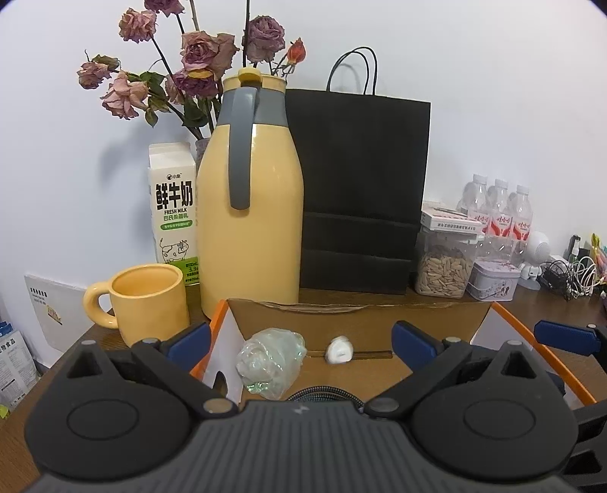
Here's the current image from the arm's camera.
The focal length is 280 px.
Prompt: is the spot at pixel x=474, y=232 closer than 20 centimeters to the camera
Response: no

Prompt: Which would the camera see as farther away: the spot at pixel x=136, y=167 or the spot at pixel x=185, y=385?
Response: spot at pixel x=136, y=167

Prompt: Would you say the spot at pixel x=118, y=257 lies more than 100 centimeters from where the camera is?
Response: no

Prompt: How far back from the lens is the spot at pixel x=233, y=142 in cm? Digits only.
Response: 24.1

